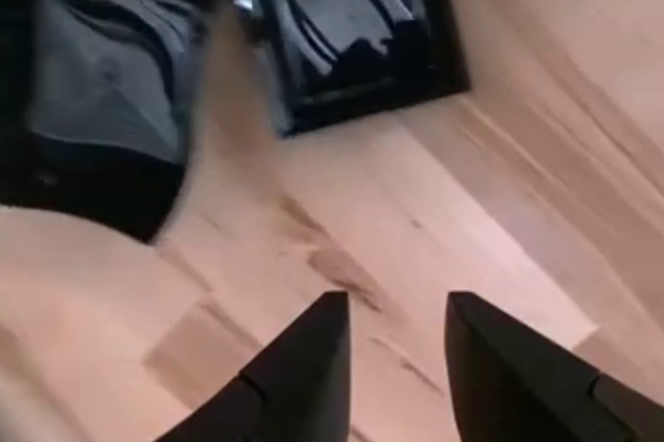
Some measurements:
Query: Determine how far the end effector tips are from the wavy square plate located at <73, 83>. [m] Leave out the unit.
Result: 0.154
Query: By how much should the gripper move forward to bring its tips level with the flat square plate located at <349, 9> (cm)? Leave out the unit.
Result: 10.8
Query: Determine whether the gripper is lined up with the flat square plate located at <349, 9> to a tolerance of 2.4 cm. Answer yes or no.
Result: no
